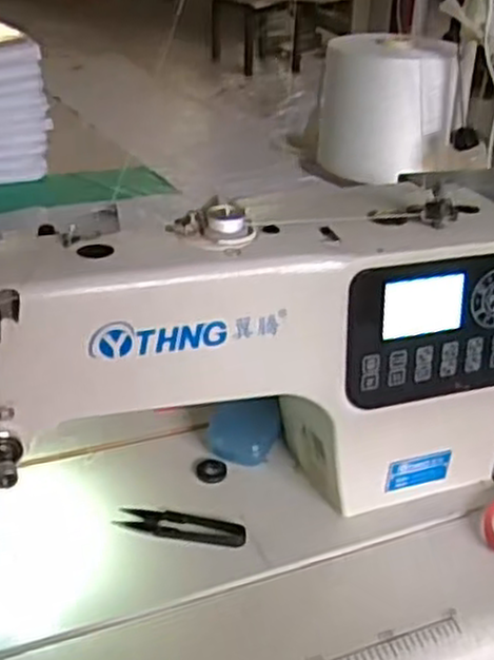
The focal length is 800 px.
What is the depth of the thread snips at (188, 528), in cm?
59.8
